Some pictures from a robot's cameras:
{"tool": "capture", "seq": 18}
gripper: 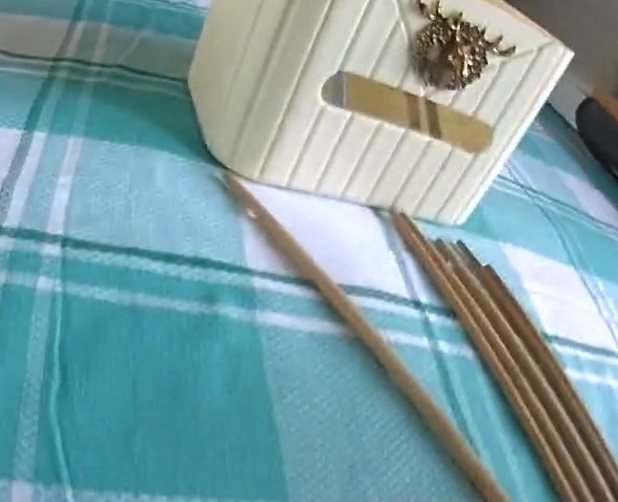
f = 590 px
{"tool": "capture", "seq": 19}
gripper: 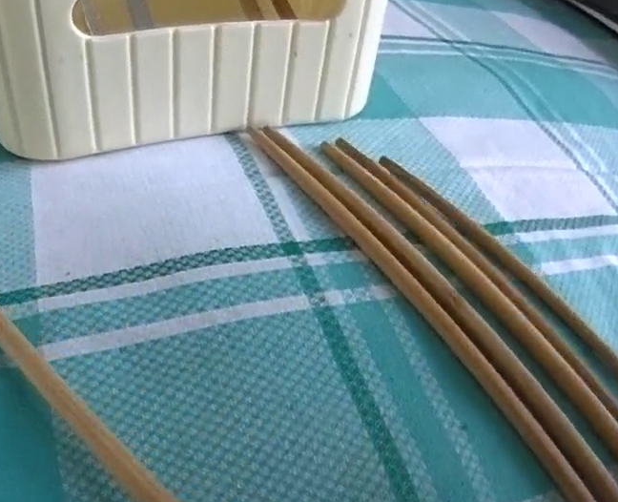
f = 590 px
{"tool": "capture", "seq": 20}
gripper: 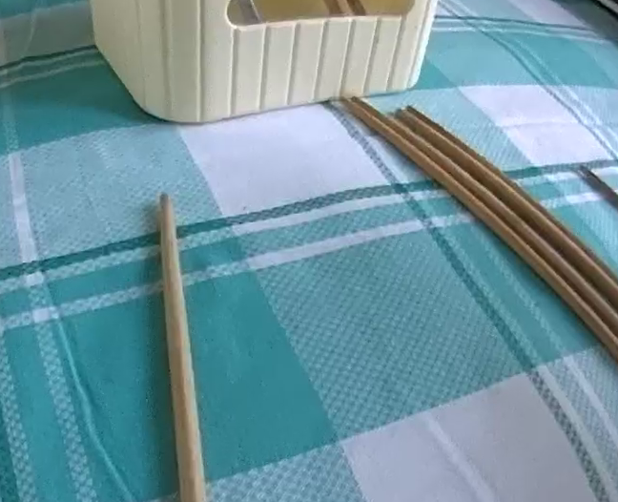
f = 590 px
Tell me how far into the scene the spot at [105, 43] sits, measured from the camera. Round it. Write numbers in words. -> Twenty-nine centimetres.
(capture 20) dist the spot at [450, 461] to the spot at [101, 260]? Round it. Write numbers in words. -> Fourteen centimetres.
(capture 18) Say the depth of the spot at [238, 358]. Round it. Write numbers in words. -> Nineteen centimetres.
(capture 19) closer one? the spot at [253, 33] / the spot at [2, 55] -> The spot at [2, 55].
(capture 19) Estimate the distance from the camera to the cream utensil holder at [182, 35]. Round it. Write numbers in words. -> Nineteen centimetres.
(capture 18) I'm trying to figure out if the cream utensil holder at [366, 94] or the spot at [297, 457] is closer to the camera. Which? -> The spot at [297, 457].
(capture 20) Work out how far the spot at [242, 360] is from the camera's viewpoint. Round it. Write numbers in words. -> Eighteen centimetres.
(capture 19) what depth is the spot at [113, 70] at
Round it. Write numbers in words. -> Nineteen centimetres.
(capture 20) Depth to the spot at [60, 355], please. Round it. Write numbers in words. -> Seventeen centimetres.
